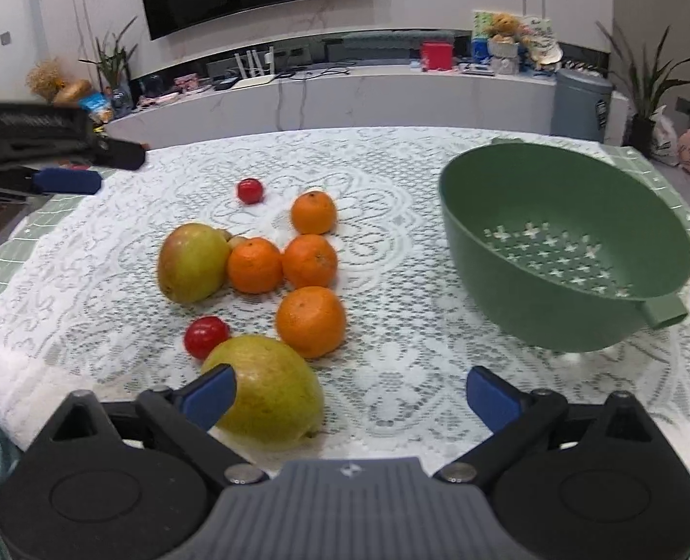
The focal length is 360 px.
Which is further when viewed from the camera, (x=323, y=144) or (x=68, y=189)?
(x=323, y=144)

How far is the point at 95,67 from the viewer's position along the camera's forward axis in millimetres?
1645

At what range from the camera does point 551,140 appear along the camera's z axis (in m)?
0.48

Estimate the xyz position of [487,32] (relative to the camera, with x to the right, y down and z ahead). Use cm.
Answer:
(65.6, -115.7, 131.7)

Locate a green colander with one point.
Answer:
[567, 246]

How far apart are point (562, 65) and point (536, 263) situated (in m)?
1.68

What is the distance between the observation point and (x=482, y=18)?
1.28m

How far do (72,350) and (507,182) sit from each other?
1.414 ft

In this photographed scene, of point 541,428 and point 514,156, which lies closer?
point 541,428

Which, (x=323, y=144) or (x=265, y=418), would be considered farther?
(x=323, y=144)

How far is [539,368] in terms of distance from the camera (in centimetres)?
21.1

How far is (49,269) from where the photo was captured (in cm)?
38.1

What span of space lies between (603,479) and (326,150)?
1.699ft

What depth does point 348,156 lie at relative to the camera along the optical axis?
480 millimetres

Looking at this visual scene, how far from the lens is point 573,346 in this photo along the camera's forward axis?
7.31 inches

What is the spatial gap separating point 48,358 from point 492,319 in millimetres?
392

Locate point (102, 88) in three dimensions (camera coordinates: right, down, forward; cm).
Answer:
(-159.2, -124.5, 174.4)

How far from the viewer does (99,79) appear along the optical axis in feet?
5.60
